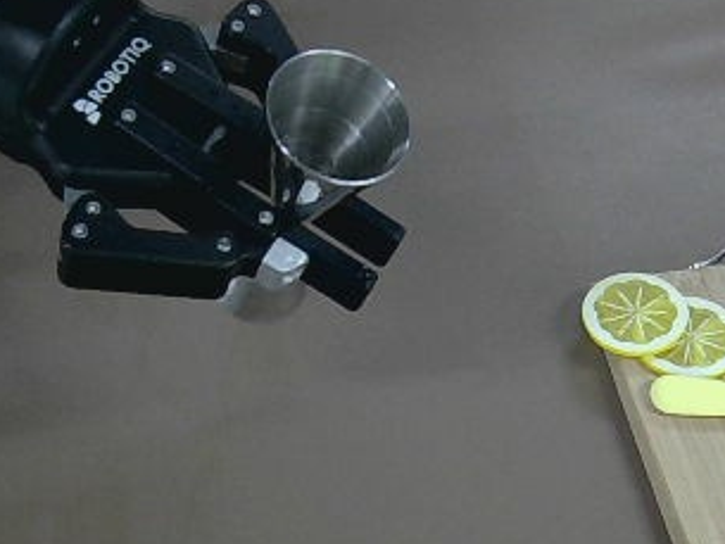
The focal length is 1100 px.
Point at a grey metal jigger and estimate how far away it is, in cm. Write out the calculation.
Pixel: (336, 117)
Edges: (331, 51), (343, 198)
Span in the image = √((343 - 331)² + (198 - 51)²) = 147 px
Physical span ≈ 5.2 cm
Depth = focal length · physical span / span in the image = 1100 · 5.2 / 147 = 38.9 cm
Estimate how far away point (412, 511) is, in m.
0.572
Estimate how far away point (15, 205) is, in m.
0.683
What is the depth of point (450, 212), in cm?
68.3
